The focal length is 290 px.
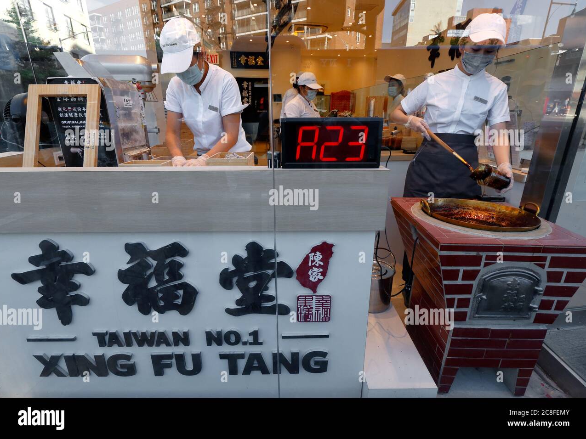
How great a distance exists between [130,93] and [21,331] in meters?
1.28

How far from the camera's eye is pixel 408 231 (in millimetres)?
1671

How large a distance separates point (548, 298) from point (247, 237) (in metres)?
1.41

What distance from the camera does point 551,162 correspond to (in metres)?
2.06

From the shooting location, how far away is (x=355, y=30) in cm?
517

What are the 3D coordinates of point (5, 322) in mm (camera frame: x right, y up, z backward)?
(-1332, -479, -1350)

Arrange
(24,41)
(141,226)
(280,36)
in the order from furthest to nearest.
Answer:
(280,36) > (24,41) > (141,226)

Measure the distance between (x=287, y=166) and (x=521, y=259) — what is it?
1108 mm

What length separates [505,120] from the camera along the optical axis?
184cm

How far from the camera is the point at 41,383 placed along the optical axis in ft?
4.77

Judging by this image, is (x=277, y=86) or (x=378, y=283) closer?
(x=378, y=283)

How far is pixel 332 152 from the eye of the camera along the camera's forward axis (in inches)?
45.7

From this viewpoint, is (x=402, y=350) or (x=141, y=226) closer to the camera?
(x=141, y=226)

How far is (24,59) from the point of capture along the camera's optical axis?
261 centimetres

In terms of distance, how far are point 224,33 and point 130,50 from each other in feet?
6.40

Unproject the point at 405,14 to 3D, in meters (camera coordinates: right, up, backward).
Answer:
(1.71, 3.12, -4.41)

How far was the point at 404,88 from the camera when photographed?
3959 millimetres

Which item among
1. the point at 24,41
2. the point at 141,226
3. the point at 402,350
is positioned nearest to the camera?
the point at 141,226

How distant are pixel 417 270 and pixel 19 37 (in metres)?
3.94

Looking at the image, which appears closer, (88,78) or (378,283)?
(88,78)

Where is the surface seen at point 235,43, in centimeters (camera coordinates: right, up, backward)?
(-119, 362, -598)

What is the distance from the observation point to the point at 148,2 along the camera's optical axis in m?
4.02

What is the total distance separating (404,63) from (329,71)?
1.60m
